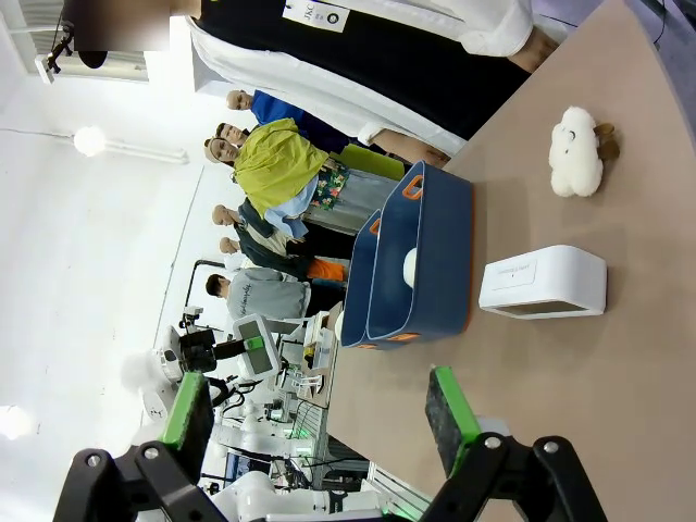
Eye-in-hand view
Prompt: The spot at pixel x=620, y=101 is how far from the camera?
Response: 311 millimeters

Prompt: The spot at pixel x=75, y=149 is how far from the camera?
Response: 4603 millimeters

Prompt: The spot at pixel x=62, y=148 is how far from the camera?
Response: 4511 millimeters

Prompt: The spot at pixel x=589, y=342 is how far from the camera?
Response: 315 millimeters

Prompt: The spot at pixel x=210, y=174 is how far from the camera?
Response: 5437 millimeters

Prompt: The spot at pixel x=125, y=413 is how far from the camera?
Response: 4128 millimeters

